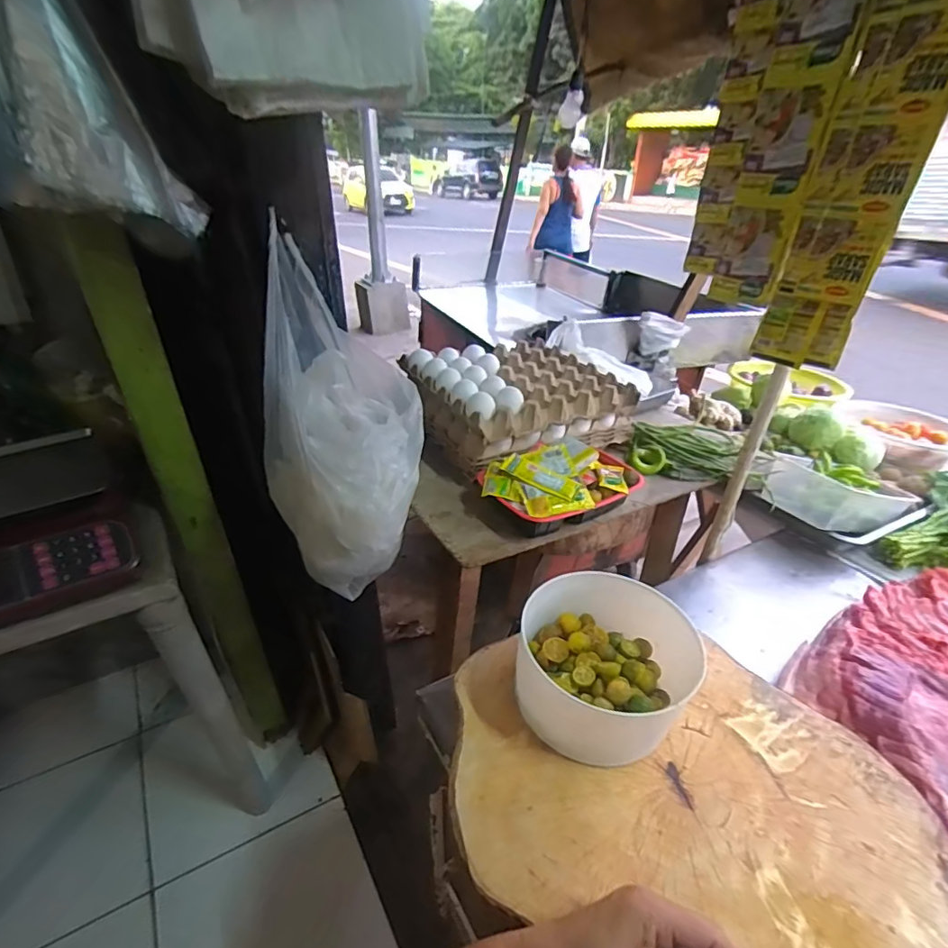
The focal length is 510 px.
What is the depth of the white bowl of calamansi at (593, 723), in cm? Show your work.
Opposite edges: (610, 573), (610, 768)
True size ~ 19.4 cm
Apparent size = 768 - 573 = 195 px
Depth = focal length * true size / apparent size = 510 * 19.4 / 195 = 50.7 cm
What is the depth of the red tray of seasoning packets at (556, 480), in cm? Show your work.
Opposite edges: (475, 480), (641, 475)
True size ~ 22.6 cm
Apparent size = sqrt((641 - 475)**2 + (480 - 475)**2) = 166 px
Depth = focal length * true size / apparent size = 510 * 22.6 / 166 = 69.4 cm
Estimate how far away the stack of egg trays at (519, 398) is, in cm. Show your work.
Opposite edges: (423, 410), (640, 398)
True size ~ 36.0 cm
Apparent size = sqrt((640 - 423)**2 + (410 - 398)**2) = 217 px
Depth = focal length * true size / apparent size = 510 * 36.0 / 217 = 84.6 cm
